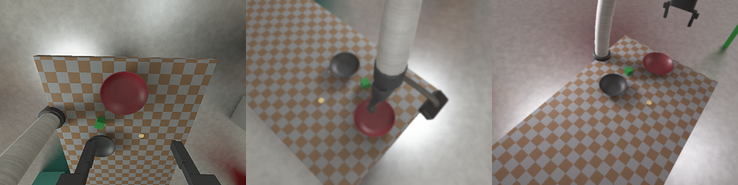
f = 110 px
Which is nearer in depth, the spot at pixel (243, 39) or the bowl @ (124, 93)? The bowl @ (124, 93).
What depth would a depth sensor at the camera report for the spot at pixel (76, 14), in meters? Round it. 0.90 m.
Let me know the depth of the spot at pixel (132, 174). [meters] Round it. 0.58 m.
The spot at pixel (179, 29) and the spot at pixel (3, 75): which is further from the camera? The spot at pixel (3, 75).
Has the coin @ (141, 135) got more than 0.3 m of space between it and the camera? Yep.
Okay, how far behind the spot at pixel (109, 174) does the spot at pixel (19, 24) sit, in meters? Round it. 0.35 m.
